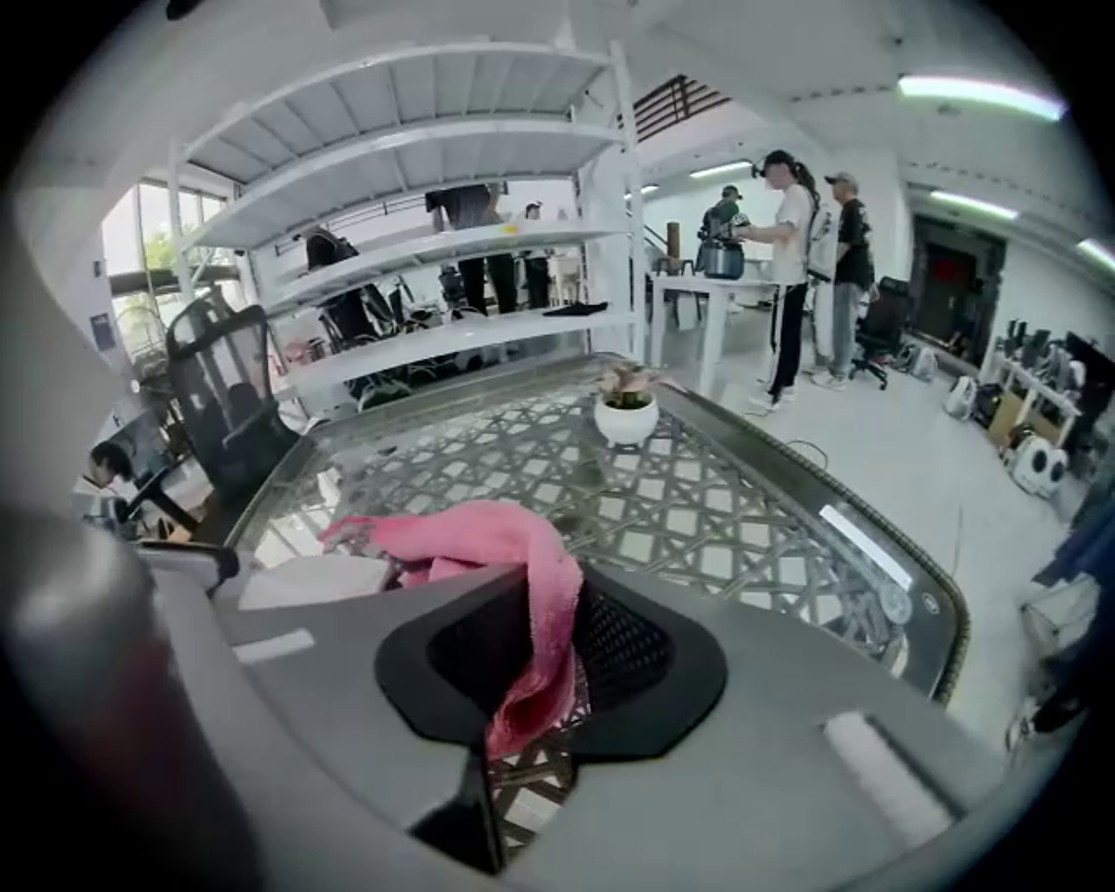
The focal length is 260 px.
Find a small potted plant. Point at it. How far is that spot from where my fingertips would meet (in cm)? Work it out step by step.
Where the fingertips would meet: pixel (542, 554), depth ≈ 10.7 cm
Small potted plant: pixel (624, 413), depth ≈ 23.3 cm
Forward = object depth - fingertip depth = 23.3 - 10.7 = 12.6 cm
Right of the fingertips ≈ 6.7 cm
Down from the fingertips ≈ -7.0 cm
Straight-line distance = sqrt(forward^2 + right^2 + down^2) = sqrt(12.6^2 + 6.7^2 + (-7.0)^2) = 15.9 cm
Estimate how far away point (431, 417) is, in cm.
39.5
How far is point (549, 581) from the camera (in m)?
0.089
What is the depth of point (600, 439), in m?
0.290
